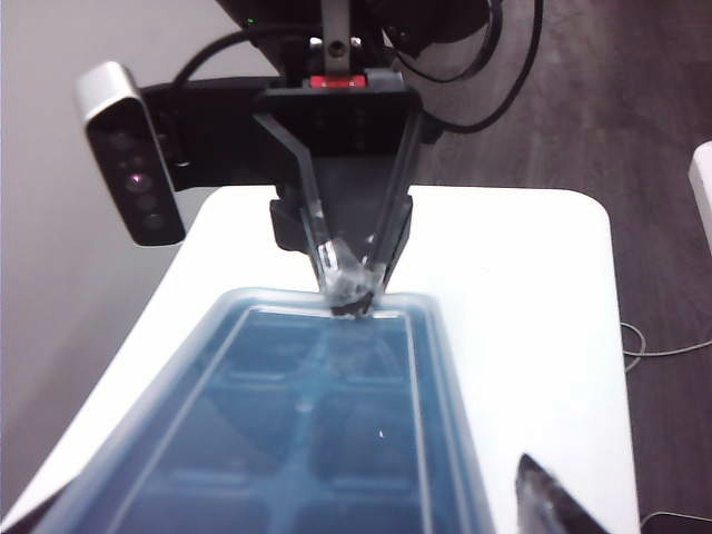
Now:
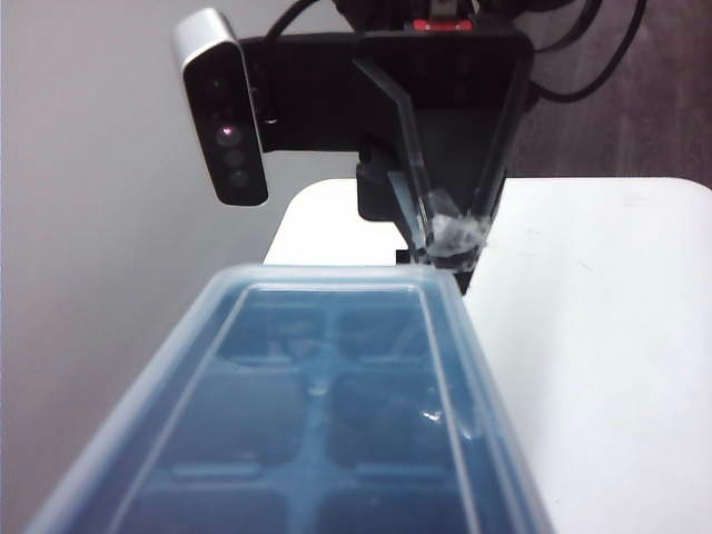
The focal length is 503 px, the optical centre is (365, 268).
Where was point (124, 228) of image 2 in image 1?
[23, 223]
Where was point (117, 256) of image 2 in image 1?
[14, 253]
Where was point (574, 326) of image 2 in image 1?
[479, 325]
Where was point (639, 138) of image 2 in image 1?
[547, 154]
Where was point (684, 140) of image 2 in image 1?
[587, 158]
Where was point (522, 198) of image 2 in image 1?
[439, 205]
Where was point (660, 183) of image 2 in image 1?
[558, 194]
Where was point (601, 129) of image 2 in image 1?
[514, 144]
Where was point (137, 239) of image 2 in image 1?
[38, 236]
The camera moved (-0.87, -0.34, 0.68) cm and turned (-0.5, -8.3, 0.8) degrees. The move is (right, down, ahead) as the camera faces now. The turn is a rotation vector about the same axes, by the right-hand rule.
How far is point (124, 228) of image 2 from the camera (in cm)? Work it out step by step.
In image 1: (23, 223)
Lens distortion: small
With the camera's turn undone = (23, 223) rotated by (0.5, 8.3, -0.8) degrees = (120, 226)
Parallax in x = 120 - 124 = -4 px, too small to triangulate
Depth by eye ≈ 78.3 cm
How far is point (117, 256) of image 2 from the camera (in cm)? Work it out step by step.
In image 1: (14, 253)
Lens distortion: small
With the camera's turn undone = (14, 253) rotated by (0.5, 8.3, -0.8) degrees = (113, 254)
Parallax in x = 113 - 117 = -4 px, too small to triangulate
Depth by eye ≈ 77.5 cm
